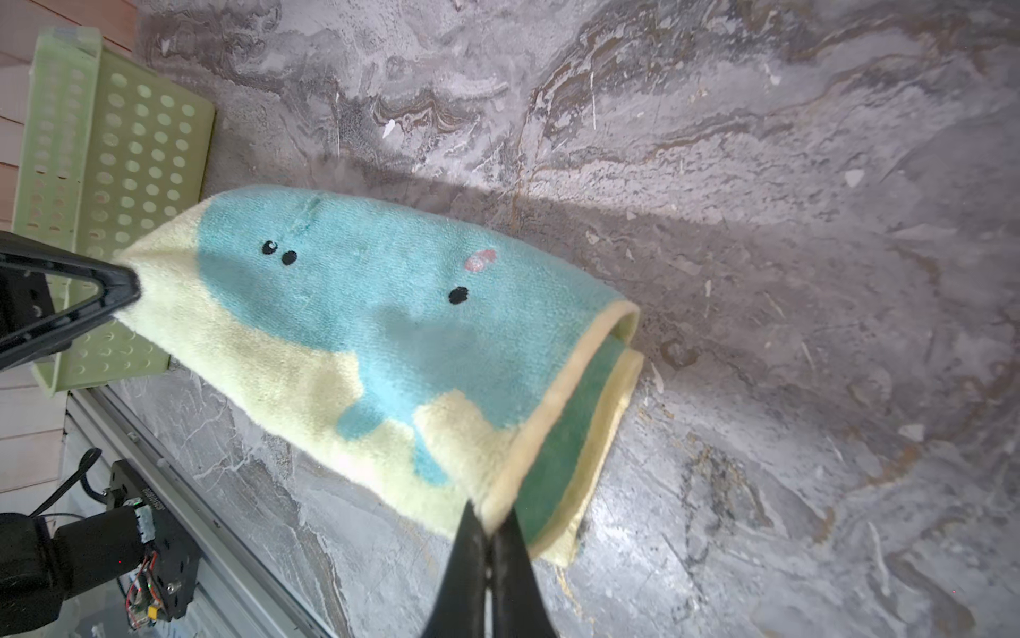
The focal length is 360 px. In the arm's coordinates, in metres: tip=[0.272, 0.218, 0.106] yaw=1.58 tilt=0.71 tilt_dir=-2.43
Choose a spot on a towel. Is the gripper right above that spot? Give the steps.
Towel: pixel (412, 344)
Where the gripper would land: (515, 486)
Gap right in the image: about -0.045 m
Gap up in the image: about 0.041 m
Image right, in the arm's axes = (cos(yaw), sin(yaw)) = (cos(1.58), sin(1.58)) = (-0.009, 1.000)
Image up, in the arm's axes = (-sin(yaw), cos(yaw)) = (-1.000, -0.009)
Move = gap right * image right + gap up * image up = -0.045 * (-0.009, 1.000) + 0.041 * (-1.000, -0.009) = (-0.041, -0.045) m
Goal = tip + move = (0.272, 0.218) + (-0.041, -0.045) = (0.231, 0.173) m
Length of the move = sqrt((-0.041)^2 + (-0.045)^2) = 0.061 m
Lined up (within 0.02 m)? 0.061 >= 0.02, so no
